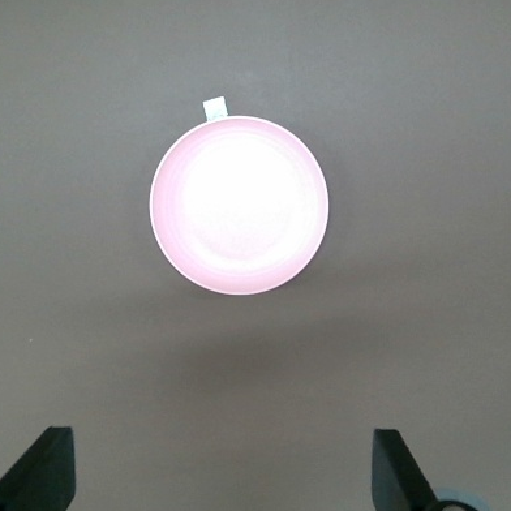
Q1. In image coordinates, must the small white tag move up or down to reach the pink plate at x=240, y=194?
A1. Down

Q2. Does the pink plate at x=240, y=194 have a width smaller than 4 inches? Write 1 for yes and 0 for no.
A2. 0

